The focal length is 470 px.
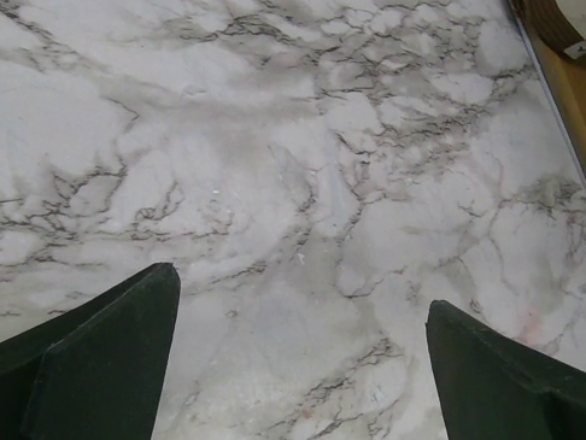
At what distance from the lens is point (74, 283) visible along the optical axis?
201mm

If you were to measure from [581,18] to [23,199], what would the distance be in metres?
0.43

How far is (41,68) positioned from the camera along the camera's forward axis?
0.697 feet

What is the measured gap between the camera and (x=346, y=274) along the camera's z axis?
27.5 cm

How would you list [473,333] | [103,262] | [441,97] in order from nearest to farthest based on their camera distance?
[473,333] < [103,262] < [441,97]

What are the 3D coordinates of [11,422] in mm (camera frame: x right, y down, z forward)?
(-41, 30, 69)

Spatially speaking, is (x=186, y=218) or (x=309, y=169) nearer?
(x=186, y=218)

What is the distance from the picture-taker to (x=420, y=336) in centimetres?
29.5

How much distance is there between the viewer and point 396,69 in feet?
1.08

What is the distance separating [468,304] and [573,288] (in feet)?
0.47

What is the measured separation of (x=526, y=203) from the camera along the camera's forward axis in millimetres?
385

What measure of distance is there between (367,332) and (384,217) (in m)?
0.07

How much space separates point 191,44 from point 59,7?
0.06 m

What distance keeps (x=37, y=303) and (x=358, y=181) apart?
0.18 meters

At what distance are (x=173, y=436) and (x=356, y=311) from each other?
4.74 inches

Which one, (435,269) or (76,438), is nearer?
(76,438)

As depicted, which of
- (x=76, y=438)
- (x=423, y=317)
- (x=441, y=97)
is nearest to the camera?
(x=76, y=438)

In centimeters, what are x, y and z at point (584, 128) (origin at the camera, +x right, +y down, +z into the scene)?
(27.4, -8.6, 43.4)

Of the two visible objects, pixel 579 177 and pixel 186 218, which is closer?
pixel 186 218

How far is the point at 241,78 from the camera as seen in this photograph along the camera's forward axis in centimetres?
26.4

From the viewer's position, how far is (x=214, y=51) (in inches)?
10.17

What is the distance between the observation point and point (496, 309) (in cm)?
34.0

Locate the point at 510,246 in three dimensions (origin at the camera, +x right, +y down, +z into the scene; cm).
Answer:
(17.2, 2.1, 36.2)
